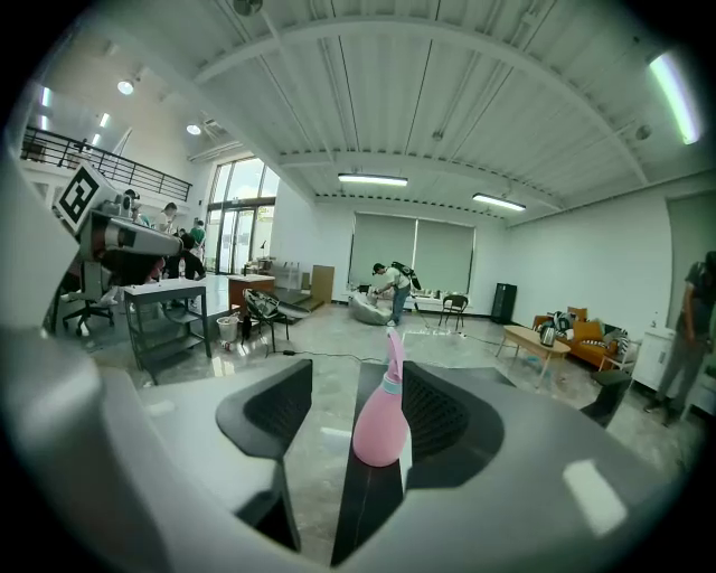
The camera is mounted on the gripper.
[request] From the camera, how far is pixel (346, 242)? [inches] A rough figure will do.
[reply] 182 in.
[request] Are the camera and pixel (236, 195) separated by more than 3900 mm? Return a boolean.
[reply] True
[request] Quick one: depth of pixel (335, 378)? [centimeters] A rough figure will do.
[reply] 150 cm.
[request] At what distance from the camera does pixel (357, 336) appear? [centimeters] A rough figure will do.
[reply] 261 cm.
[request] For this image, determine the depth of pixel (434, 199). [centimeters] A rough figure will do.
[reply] 386 cm.
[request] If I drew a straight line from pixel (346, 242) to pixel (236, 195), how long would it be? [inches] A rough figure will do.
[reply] 189 in.
